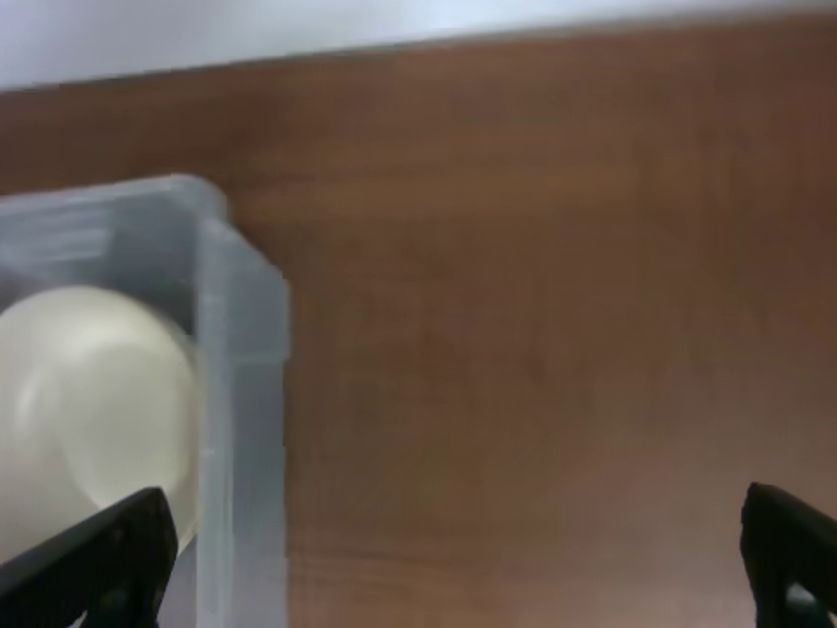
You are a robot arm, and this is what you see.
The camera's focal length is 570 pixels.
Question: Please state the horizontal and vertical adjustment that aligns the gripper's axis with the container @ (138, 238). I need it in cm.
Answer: Left 20.0 centimetres, down 3.6 centimetres.

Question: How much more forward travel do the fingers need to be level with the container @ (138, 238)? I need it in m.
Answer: 0.278 metres.

